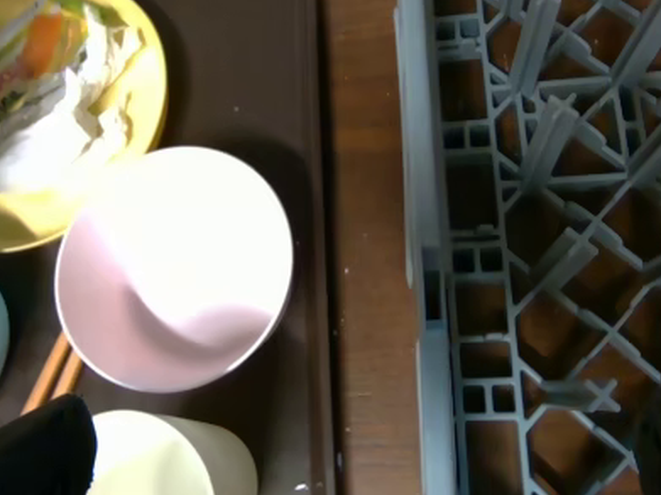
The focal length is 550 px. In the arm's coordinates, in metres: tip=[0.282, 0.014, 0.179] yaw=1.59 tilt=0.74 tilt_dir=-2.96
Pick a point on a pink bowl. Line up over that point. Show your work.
Pink bowl: at (176, 255)
Going straight down, the gripper lands at: (409, 421)
Error right in the picture ≈ -0.125 m
Error up in the picture ≈ 0.086 m
Picture right, in the arm's axes = (cos(yaw), sin(yaw)) = (cos(1.59), sin(1.59)) = (-0.019, 1.000)
Picture up, in the arm's axes = (-sin(yaw), cos(yaw)) = (-1.000, -0.019)
Move = error right × picture right + error up × picture up = -0.125 × (-0.019, 1.000) + 0.086 × (-1.000, -0.019) = (-0.084, -0.127) m
Target = tip + move = (0.282, 0.014) + (-0.084, -0.127) = (0.198, -0.113) m
Length of the move = √((-0.084)² + (-0.127)²) = 0.152 m
Lined up already (within 0.02 m)? 0.152 ≥ 0.02, so no
